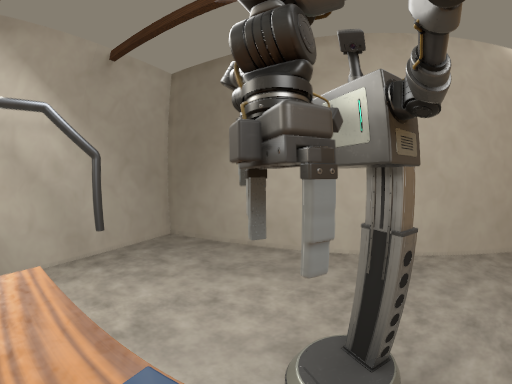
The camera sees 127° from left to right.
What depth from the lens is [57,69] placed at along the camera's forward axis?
200.5 centimetres

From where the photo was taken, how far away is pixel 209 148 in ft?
12.626

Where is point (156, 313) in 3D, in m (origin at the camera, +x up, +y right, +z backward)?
(-1.003, -0.821, -1.600)

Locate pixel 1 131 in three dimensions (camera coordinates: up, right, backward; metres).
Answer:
(0.711, -2.992, -1.435)

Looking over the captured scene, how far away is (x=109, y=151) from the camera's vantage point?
3051 millimetres

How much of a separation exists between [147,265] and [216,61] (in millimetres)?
3549

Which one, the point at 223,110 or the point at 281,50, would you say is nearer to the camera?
the point at 281,50

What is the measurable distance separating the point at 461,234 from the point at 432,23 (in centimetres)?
347.6

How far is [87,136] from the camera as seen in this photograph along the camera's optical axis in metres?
2.662

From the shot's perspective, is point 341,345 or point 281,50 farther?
point 341,345

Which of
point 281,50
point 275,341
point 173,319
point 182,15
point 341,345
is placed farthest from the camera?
point 182,15

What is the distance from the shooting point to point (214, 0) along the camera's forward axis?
1.889m

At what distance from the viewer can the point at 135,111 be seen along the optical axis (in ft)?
11.332

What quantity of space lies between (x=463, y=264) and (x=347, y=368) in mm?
2579

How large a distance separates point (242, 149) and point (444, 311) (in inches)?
85.60

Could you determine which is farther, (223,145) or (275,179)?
(223,145)

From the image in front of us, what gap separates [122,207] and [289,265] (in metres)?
2.732

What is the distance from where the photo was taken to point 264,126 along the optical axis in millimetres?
186

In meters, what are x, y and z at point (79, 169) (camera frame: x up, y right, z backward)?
(0.317, -2.490, -2.582)

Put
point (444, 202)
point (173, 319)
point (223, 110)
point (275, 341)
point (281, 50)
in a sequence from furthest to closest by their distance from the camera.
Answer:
1. point (223, 110)
2. point (444, 202)
3. point (173, 319)
4. point (275, 341)
5. point (281, 50)

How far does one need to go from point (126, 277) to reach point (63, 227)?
49.10 inches

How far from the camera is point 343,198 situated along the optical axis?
301.9 cm

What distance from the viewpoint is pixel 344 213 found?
9.922 feet
